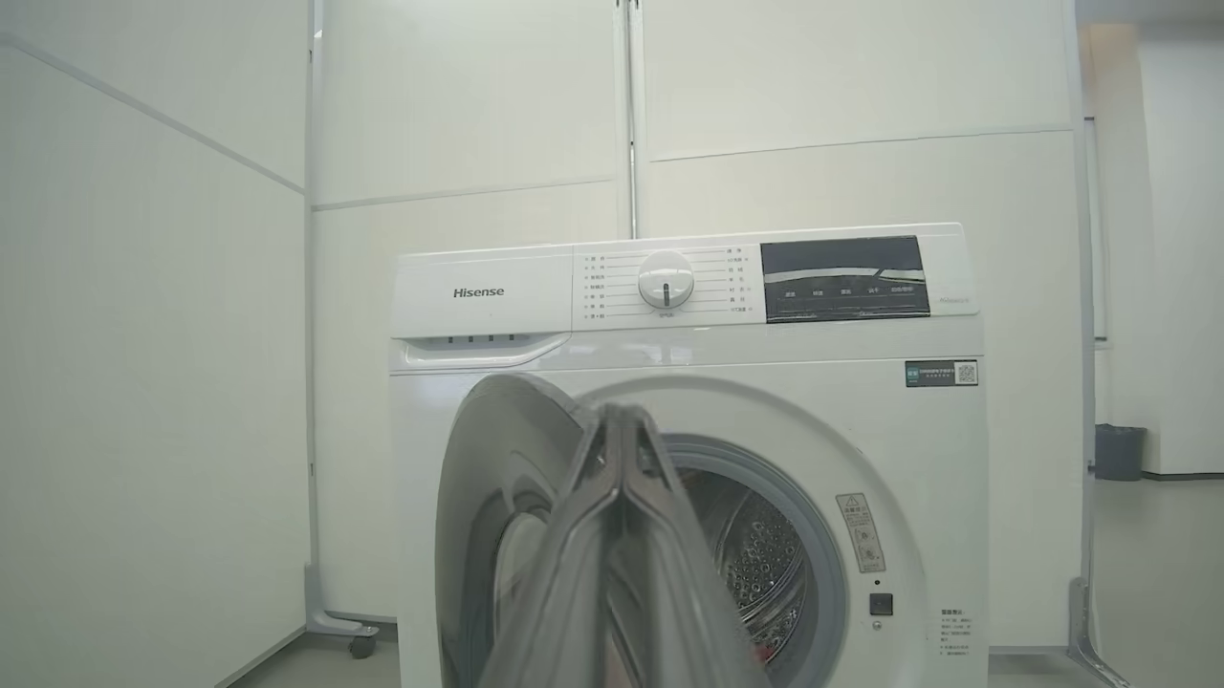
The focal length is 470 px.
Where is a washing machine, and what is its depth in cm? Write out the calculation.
Pixel: (788, 340)
Opposite edges: (396, 461), (986, 455)
Apparent span = √((986 − 396)² + (461 − 455)²) = 590 px
Physical span ≈ 55.8 cm
Depth = focal length × physical span ÷ apparent span = 470 × 55.8 ÷ 590 = 44.5 cm
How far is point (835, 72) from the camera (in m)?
1.006
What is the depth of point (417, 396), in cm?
47.5
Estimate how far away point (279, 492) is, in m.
1.057
